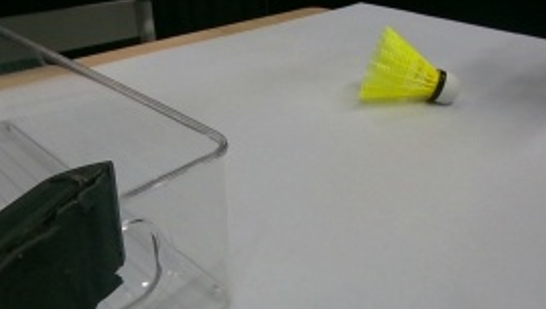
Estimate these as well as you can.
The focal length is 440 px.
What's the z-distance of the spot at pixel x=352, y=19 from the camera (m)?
The spot at pixel x=352, y=19 sits about 0.624 m away.
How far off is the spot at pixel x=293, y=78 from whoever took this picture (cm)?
Approximately 42.7 cm.
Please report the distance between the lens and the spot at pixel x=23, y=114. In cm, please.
I'd estimate 30.8 cm.
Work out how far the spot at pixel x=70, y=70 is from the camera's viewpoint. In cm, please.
22.3 cm or so.
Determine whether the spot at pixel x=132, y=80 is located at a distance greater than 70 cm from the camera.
no
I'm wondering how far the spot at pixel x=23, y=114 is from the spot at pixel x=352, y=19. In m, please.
0.454 m
